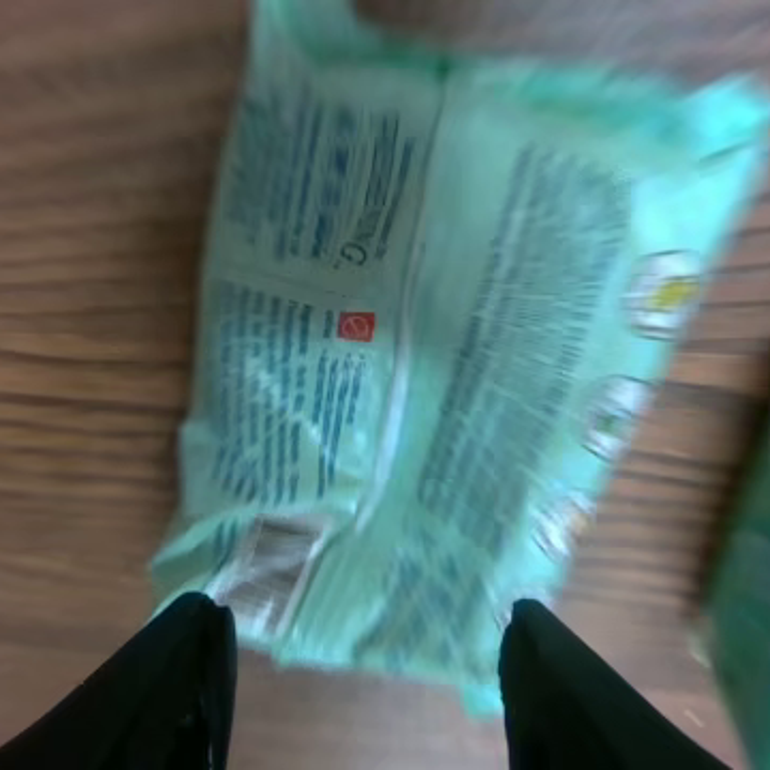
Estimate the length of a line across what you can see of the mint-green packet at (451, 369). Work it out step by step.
Actual size ≈ 12.2 cm
Endpoints: (388, 673), (517, 60)
Size in pixels = √((517 − 388)² + (673 − 60)²) = 626 px
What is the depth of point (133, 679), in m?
0.069
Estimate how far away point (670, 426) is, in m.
0.134
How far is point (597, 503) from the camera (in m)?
0.141
